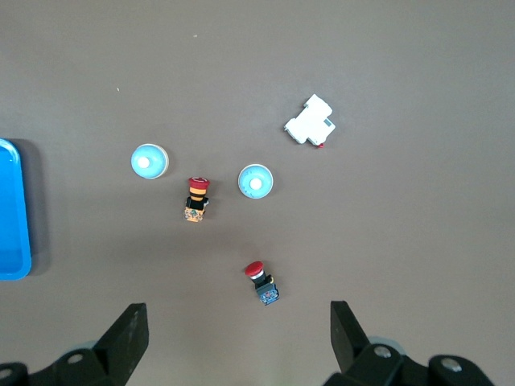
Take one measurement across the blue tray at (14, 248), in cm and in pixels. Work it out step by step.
Actual size: about 24.5 cm
Edge pixels: (15, 148), (15, 279)
Size in pixels = 279 - 148 = 131 px
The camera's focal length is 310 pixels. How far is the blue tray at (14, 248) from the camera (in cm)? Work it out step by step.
Distance from the camera = focal length * actual size / size in pixels = 310 * 24.5 / 131 = 58.0 cm
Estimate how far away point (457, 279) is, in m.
0.62
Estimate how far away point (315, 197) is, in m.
0.59
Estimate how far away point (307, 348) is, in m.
0.64
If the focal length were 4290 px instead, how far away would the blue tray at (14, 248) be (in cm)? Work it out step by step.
Distance from the camera = focal length * actual size / size in pixels = 4290 * 24.5 / 131 = 802.3 cm
